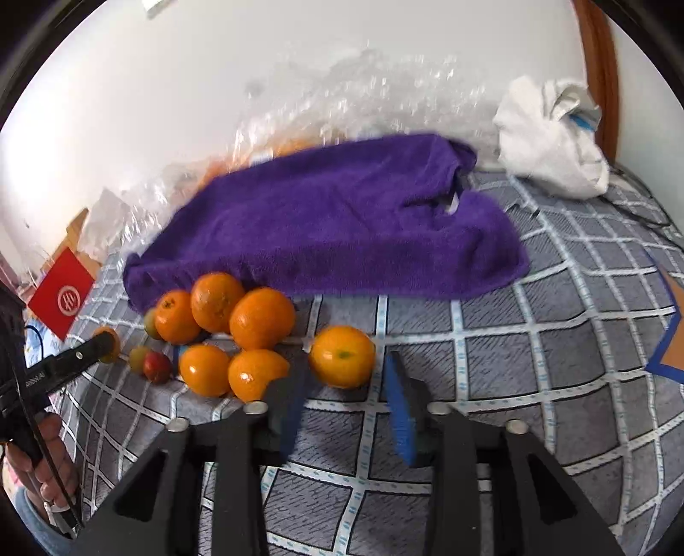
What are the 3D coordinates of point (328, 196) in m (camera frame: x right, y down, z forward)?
(-0.020, -0.097, 0.259)

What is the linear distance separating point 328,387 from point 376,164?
25.1 centimetres

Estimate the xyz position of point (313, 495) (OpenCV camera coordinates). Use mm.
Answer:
(-15, 91, 91)

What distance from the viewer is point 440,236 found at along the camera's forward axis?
13.1 centimetres

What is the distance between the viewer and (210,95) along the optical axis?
0.360m

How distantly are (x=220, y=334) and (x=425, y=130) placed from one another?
357mm

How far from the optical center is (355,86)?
0.322 meters

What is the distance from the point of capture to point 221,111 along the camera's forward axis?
39.0 centimetres

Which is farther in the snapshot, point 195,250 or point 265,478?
point 195,250

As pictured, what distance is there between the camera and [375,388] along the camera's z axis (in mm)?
121

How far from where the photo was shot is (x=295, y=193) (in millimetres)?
288

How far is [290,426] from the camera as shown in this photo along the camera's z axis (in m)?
0.074

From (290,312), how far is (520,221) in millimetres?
182

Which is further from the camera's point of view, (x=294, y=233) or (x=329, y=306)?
(x=294, y=233)

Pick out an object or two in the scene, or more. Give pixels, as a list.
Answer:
- red card [59, 295]
- white crumpled cloth [555, 141]

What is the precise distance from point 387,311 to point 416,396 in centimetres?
7.3

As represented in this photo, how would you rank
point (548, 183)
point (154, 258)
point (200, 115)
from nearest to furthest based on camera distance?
point (548, 183), point (154, 258), point (200, 115)

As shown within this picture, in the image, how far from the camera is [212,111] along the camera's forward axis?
1.273 ft
